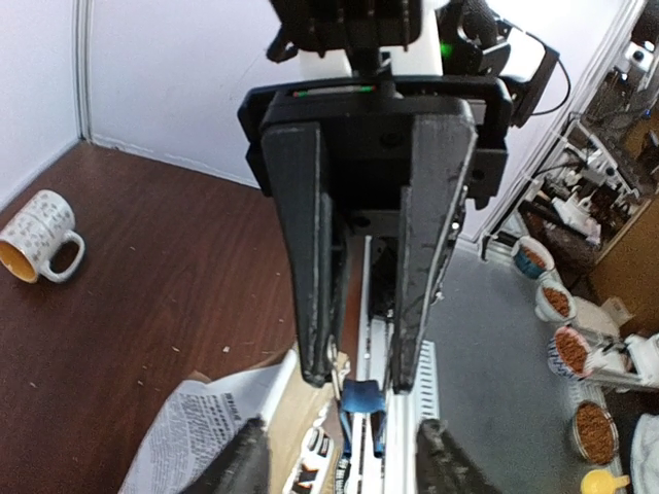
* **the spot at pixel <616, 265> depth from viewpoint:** 221.4 cm
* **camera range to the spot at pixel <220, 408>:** 19.1 cm
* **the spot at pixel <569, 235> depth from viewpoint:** 137.8 cm
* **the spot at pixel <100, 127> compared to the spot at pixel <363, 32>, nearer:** The spot at pixel <363, 32>
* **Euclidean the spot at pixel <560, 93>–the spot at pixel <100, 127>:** 101.1 cm
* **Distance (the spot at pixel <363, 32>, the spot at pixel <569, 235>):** 169.1 cm
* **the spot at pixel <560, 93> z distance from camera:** 51.9 cm
